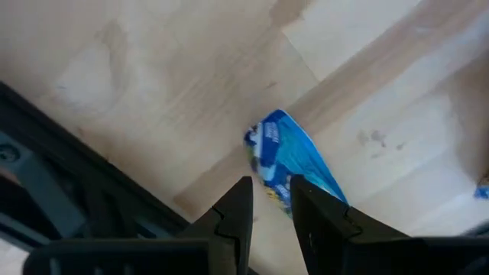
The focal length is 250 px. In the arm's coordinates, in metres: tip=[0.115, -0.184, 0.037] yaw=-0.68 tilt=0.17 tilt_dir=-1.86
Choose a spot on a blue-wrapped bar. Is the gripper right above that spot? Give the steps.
Blue-wrapped bar: pixel (294, 163)
Going straight down, the gripper lands at: (258, 136)
Gap right in the picture ≈ 0.022 m
Gap up in the picture ≈ -0.017 m
Picture right, in the arm's axes = (cos(yaw), sin(yaw)) = (cos(-0.68), sin(-0.68)) = (0.778, -0.629)
Picture up, in the arm's axes = (-sin(yaw), cos(yaw)) = (0.629, 0.778)
Move = gap right × picture right + gap up × picture up = 0.022 × (0.778, -0.629) + (-0.017) × (0.629, 0.778) = (0.006, -0.027) m
New position = tip + move = (0.115, -0.184) + (0.006, -0.027) = (0.121, -0.211) m
Distance to move = √(0.006² + (-0.027)²) = 0.028 m
Lined up (within 0.02 m)? 0.028 ≥ 0.02, so no
